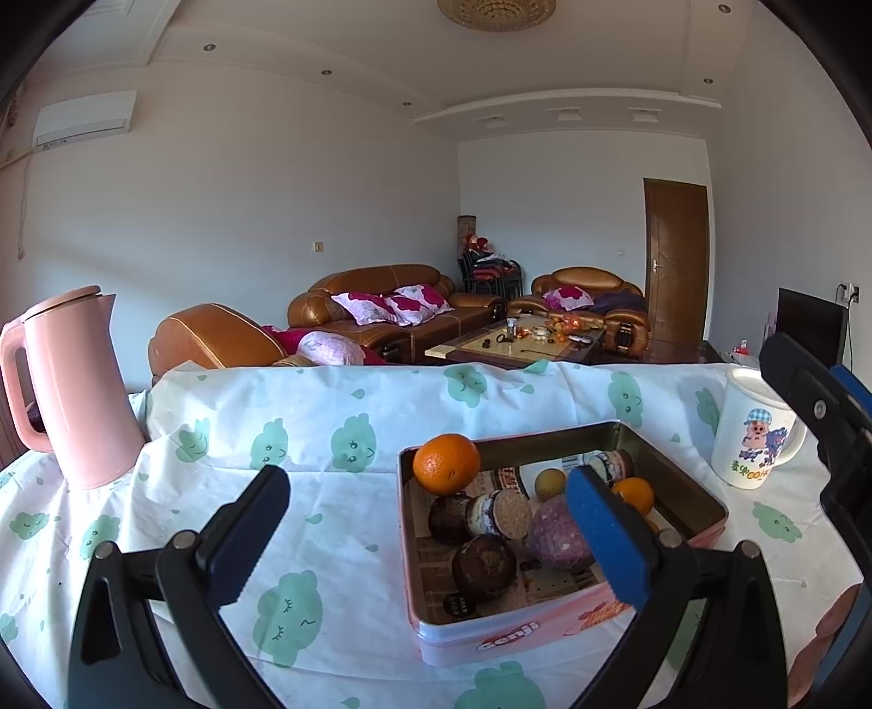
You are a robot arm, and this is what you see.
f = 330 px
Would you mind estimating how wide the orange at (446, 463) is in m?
around 0.046 meters
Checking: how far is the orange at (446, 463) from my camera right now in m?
around 0.212 meters
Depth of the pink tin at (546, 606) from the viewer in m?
around 0.111 meters
